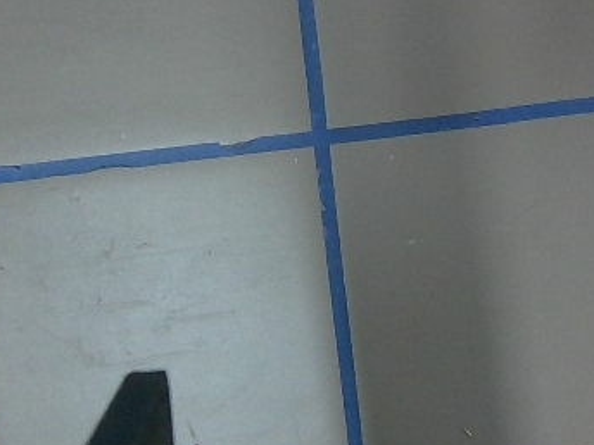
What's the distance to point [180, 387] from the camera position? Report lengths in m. about 0.528 metres
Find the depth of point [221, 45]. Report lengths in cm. about 49.6 centimetres
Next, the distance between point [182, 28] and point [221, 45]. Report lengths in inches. about 1.0 inches
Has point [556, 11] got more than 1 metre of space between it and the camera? no
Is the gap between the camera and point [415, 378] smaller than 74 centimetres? yes
